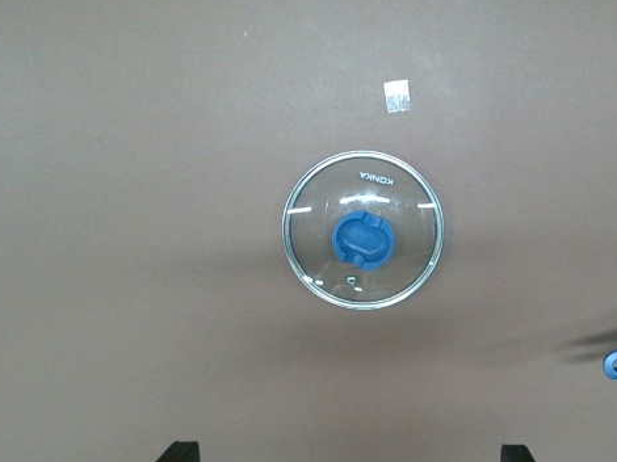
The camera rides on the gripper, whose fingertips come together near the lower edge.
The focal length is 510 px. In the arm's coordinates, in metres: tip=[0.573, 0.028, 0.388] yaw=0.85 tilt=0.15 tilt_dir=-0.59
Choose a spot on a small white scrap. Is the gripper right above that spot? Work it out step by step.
Small white scrap: pixel (397, 91)
Going straight down, the gripper lands at: (367, 242)
Offset right in the image: about 0.034 m
Offset up in the image: about 0.146 m
Image right, in the arm's axes = (cos(yaw), sin(yaw)) = (cos(0.85), sin(0.85)) = (0.660, 0.751)
Image up, in the arm's axes = (-sin(yaw), cos(yaw)) = (-0.751, 0.660)
Move = offset right * image right + offset up * image up = 0.034 * (0.660, 0.751) + 0.146 * (-0.751, 0.660) = (-0.087, 0.122) m
New position = tip + move = (0.573, 0.028) + (-0.087, 0.122) = (0.486, 0.150) m
Length of the move = sqrt((-0.087)^2 + 0.122^2) = 0.150 m
Lined up (within 0.02 m)? 0.150 >= 0.02, so no
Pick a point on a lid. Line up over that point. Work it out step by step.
Lid: pixel (361, 223)
Going straight down, the gripper lands at: (367, 242)
Offset right in the image: about -0.005 m
Offset up in the image: about 0.017 m
Image right, in the arm's axes = (cos(yaw), sin(yaw)) = (cos(0.85), sin(0.85)) = (0.660, 0.751)
Image up, in the arm's axes = (-sin(yaw), cos(yaw)) = (-0.751, 0.660)
Move = offset right * image right + offset up * image up = -0.005 * (0.660, 0.751) + 0.017 * (-0.751, 0.660) = (-0.016, 0.007) m
New position = tip + move = (0.573, 0.028) + (-0.016, 0.007) = (0.557, 0.035) m
Length of the move = sqrt((-0.016)^2 + 0.007^2) = 0.017 m
Lined up to begin with (within 0.02 m)? 0.017 < 0.02, so yes
